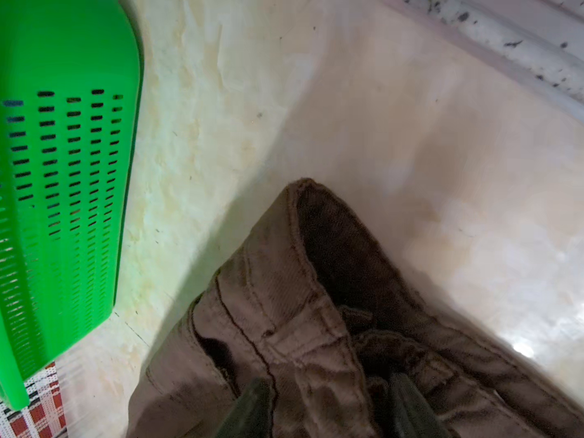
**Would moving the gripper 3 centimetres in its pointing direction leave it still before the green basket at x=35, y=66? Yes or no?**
Yes

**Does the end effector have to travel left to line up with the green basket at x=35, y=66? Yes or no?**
Yes

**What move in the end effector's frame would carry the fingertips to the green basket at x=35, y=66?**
Left 12.9 centimetres, then up 9.8 centimetres, then forward 7.8 centimetres

